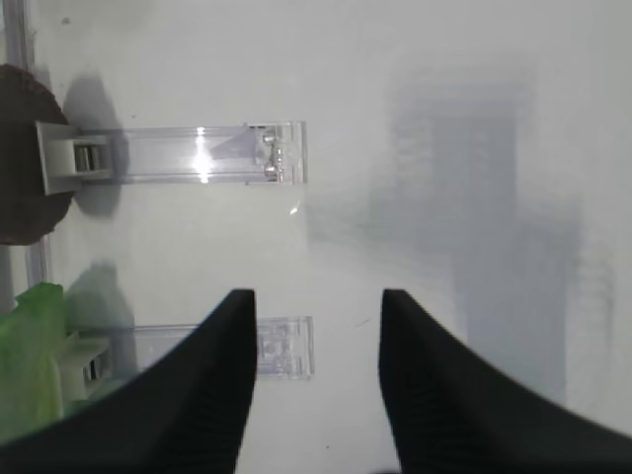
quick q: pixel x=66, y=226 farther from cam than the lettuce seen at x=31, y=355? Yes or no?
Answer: Yes
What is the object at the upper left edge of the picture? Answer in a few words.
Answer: A dark brown round patty-like disc
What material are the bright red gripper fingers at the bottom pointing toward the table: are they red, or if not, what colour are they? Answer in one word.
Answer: Black
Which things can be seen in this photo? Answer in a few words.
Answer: Brown disc, green leafy item, clear plastic strips, gripper fingers, pale tabletop
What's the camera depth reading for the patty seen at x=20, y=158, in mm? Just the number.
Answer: 240
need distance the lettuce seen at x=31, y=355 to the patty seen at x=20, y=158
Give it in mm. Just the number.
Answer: 100
